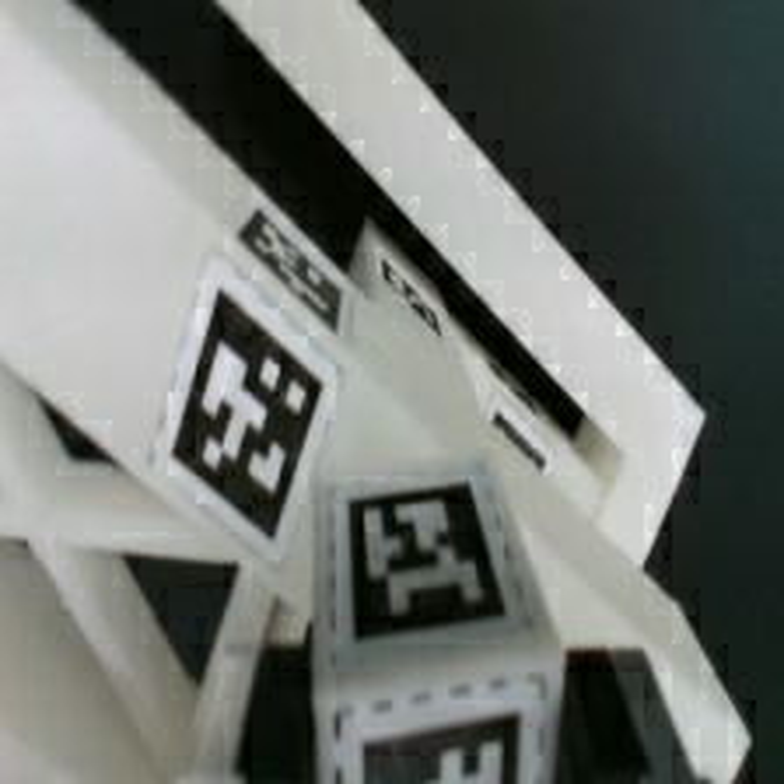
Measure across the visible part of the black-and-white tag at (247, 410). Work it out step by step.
Actual size ≈ 2.6 cm
Edge pixels: (175, 389), (322, 433)
Size in the image = √((322 - 175)² + (433 - 389)²) = 153 px
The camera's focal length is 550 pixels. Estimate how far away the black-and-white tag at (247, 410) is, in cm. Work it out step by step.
Depth = focal length · actual size / size in the image = 550 · 2.6 / 153 = 9.3 cm
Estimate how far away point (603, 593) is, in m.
0.120
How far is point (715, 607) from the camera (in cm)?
23.3
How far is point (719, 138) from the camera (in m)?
0.199
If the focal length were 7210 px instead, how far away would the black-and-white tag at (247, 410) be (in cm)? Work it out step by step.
Depth = focal length · actual size / size in the image = 7210 · 2.6 / 153 = 122.5 cm
